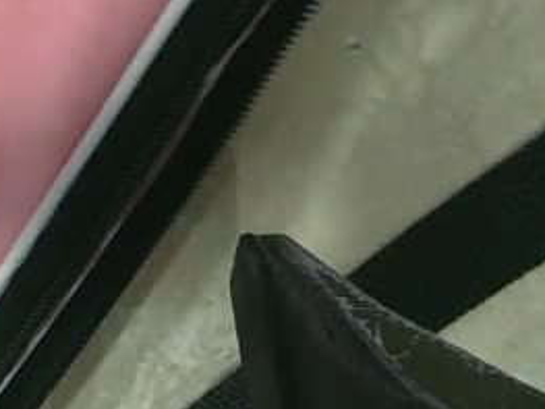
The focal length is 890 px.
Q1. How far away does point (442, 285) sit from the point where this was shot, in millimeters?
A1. 179 mm

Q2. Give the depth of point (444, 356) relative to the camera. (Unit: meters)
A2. 0.107 m

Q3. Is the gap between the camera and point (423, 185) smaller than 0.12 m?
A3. nope

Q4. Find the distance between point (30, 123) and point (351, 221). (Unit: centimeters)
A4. 6.6 cm

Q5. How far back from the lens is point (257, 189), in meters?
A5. 0.190 m

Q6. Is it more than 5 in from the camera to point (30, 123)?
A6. yep

